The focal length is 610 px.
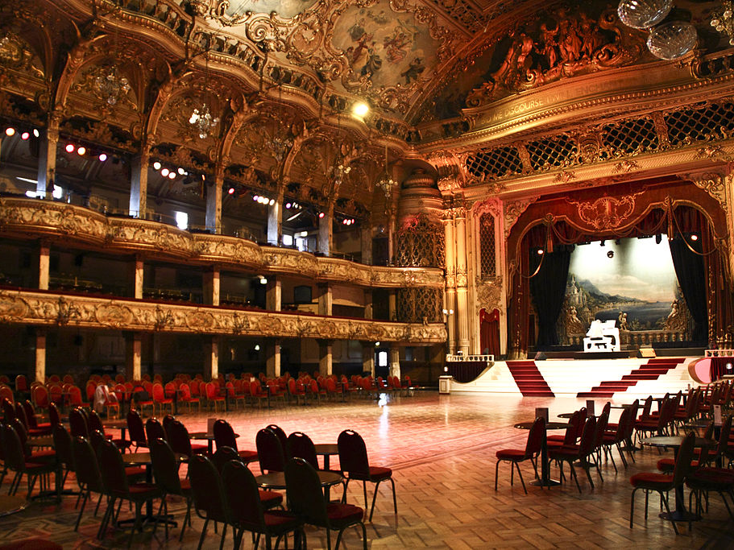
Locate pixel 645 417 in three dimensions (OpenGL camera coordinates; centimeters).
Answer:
(440, -225, -956)

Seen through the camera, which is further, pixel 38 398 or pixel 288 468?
pixel 38 398

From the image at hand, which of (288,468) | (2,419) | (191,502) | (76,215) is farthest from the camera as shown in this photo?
(76,215)

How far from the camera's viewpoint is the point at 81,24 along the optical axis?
1564 cm

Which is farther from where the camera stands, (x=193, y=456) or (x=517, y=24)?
(x=517, y=24)

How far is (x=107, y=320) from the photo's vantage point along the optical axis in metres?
16.3

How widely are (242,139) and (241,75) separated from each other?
11.0 ft

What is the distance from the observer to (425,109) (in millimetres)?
25851

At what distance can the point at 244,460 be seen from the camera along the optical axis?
6.24 meters

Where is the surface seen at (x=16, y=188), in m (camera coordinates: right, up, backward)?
(-11.48, 2.82, -20.04)

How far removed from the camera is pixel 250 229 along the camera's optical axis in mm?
28525

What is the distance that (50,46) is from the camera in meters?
16.1

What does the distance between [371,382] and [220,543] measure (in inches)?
586

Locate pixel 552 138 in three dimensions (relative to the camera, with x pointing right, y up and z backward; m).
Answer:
(7.17, 5.30, -23.44)

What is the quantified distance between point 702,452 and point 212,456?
4606mm

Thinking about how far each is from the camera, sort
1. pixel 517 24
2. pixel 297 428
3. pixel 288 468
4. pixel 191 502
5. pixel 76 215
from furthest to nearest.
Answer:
pixel 517 24
pixel 76 215
pixel 297 428
pixel 191 502
pixel 288 468

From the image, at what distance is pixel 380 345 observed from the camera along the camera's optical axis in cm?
2775

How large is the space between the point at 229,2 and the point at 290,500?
16.7m

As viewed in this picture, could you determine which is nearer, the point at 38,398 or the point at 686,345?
the point at 38,398

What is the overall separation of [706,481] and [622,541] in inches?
44.7

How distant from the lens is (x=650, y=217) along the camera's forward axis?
23173mm

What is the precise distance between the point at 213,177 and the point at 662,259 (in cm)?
1904

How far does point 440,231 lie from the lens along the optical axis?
2675 cm
